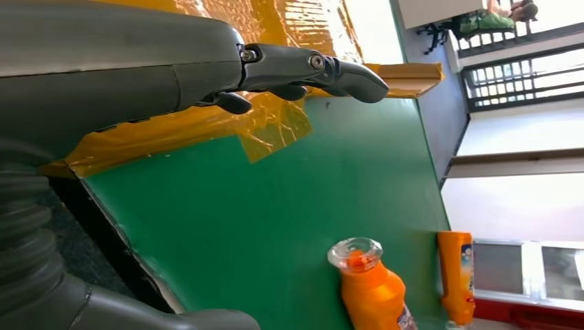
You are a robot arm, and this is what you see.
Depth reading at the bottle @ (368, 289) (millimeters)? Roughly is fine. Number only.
293
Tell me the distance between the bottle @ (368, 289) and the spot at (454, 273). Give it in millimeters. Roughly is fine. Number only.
321
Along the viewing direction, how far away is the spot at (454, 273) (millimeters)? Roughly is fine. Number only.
522
